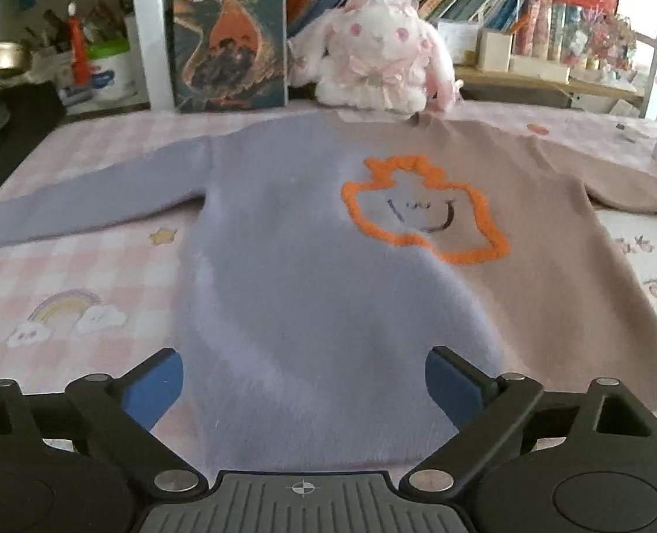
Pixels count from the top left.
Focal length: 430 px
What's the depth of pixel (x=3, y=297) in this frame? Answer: 29.7 cm
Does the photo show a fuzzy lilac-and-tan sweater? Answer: yes
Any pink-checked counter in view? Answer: yes
